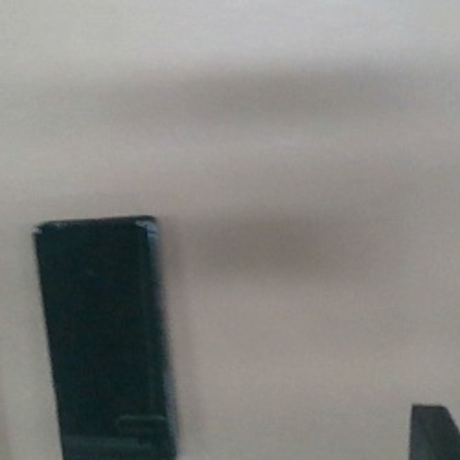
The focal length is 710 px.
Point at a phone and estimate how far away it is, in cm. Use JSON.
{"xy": [96, 264], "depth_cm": 41.5}
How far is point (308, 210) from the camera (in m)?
0.41
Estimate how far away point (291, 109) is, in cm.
39.9
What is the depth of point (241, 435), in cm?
44.1
